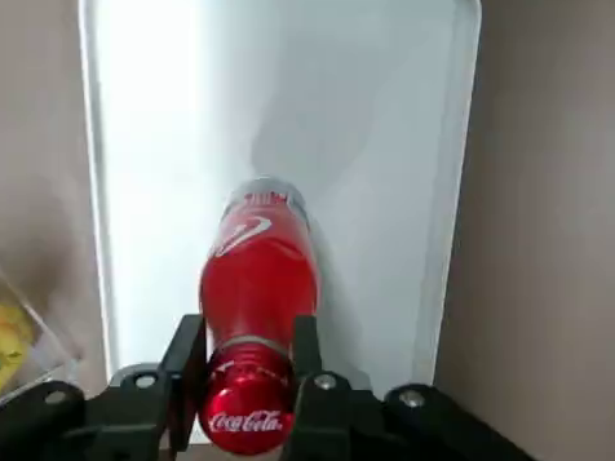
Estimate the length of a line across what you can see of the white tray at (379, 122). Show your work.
Physical size ≈ 28.1 cm
Edges: (89, 166), (461, 181)
Size in pixels = √((461 - 89)² + (181 - 166)²) = 372 px
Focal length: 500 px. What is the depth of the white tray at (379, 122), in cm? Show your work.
Distance = focal length · physical size / size in pixels = 500 · 28.1 / 372 = 37.8 cm
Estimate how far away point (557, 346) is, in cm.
43.5
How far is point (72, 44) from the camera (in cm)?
34.4
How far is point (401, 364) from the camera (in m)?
0.431
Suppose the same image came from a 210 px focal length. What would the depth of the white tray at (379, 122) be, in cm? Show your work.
Distance = focal length · physical size / size in pixels = 210 · 28.1 / 372 = 15.9 cm
